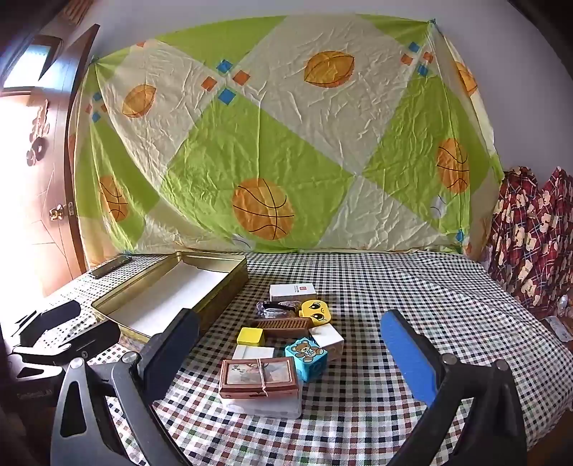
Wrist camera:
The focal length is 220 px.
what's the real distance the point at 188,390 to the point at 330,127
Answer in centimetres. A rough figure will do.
About 57 centimetres.
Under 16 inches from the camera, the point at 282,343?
Yes.
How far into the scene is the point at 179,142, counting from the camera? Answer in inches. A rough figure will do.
About 19 inches.
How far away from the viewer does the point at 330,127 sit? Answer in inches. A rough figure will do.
About 19 inches.
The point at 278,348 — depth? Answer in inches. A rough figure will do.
About 11 inches.
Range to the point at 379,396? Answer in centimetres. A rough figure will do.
About 18 centimetres.
